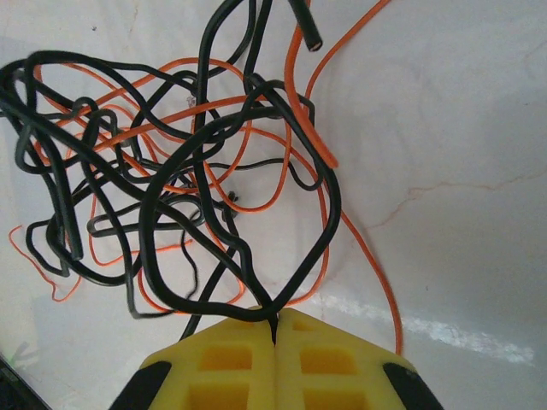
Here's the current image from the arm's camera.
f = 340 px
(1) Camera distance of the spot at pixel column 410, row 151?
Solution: 105 millimetres
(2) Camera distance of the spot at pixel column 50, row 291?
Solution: 308 millimetres
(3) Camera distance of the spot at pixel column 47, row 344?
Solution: 337 millimetres
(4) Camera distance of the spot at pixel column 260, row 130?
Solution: 135 millimetres
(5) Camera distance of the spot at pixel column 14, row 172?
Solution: 311 millimetres
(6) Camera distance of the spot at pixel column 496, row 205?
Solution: 93 millimetres
